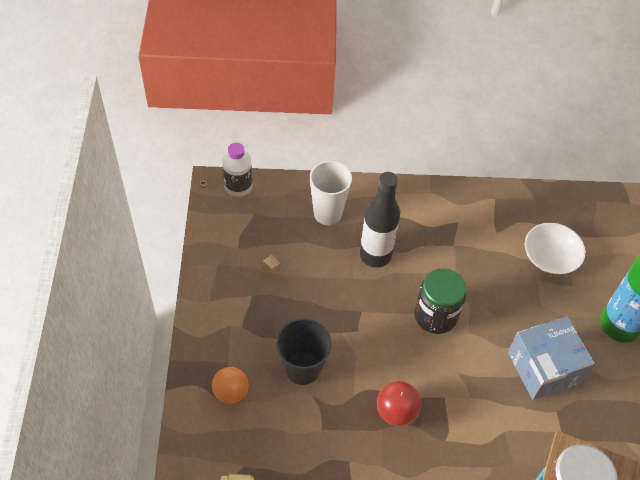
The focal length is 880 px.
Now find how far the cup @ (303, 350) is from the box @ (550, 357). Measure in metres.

Between the box @ (550, 357) and the cup @ (303, 350), the distance is 0.41 m.

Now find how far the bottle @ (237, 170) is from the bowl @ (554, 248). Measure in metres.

Between the bowl @ (554, 248) and the bottle @ (237, 170), the distance is 0.61 m.

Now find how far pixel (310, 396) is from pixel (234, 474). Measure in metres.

Between pixel (234, 474) and pixel (310, 396), the distance is 0.18 m.

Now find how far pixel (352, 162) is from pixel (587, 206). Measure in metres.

Between pixel (587, 206) and pixel (352, 162), the distance is 1.00 m.

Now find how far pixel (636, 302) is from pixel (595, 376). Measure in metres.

Between pixel (595, 376) and pixel (636, 302), the distance is 0.16 m.

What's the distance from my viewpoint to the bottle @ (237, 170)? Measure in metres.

From where the picture was taken, the bottle @ (237, 170) is about 1.64 m away.

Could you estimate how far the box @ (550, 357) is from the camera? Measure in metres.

The depth of the box @ (550, 357) is 1.45 m.

